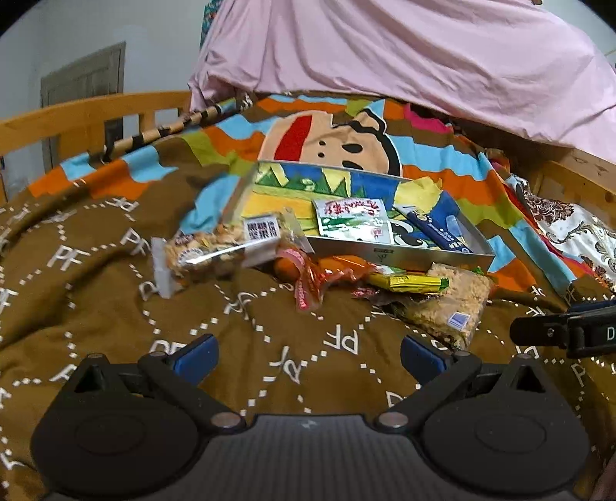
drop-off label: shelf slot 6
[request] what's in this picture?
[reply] Several wrapped snack-like packets and a shallow colourful box sit on a brown patterned cloth, with pink fabric hanging behind and black gripper parts in the foreground.
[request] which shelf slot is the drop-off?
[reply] shelf slot 6
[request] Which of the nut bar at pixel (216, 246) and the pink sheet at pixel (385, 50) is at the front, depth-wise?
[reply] the nut bar
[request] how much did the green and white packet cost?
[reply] The photo can't tell us its price.
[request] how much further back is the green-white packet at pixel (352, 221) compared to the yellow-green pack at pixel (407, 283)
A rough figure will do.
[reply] 6 inches
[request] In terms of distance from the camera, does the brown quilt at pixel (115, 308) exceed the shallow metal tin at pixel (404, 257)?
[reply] no
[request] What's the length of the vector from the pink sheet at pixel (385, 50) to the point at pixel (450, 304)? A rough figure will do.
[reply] 31 inches
